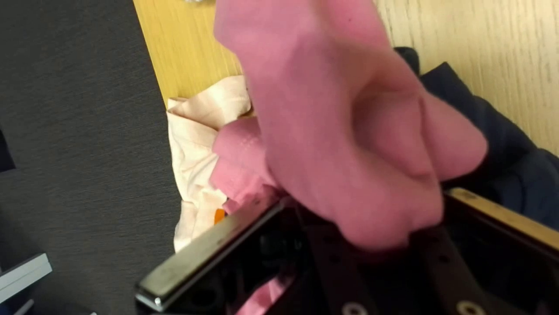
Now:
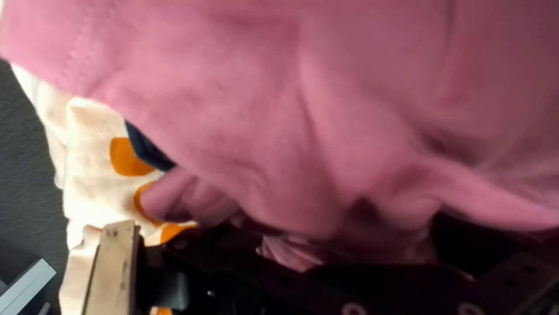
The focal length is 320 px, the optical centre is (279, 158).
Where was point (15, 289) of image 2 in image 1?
[9, 277]
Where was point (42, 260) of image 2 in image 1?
[44, 254]
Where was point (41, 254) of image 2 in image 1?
[45, 249]
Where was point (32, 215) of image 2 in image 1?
[53, 209]
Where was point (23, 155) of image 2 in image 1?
[66, 154]
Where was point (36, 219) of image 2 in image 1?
[54, 214]
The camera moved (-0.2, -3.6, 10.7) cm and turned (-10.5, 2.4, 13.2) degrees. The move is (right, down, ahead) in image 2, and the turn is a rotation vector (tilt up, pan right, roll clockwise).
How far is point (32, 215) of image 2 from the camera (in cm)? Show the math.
Match in image 1: (53, 209)
Lens distortion: small
Without the rotation = (53, 209) rotated by (10.5, -2.4, -13.2) degrees = (50, 203)
Disparity in x = 50 - 32 = 18 px
Pixels from centre = 50 - 279 = -229 px
Depth = (focal length * move right - pixels from centre * move ahead) / disparity = (320 * (-0.2) - (-229) * 10.7) / 18 = (-64 - (-2450.3)) / 18 = 2386.3 / 18 = 132.6 cm
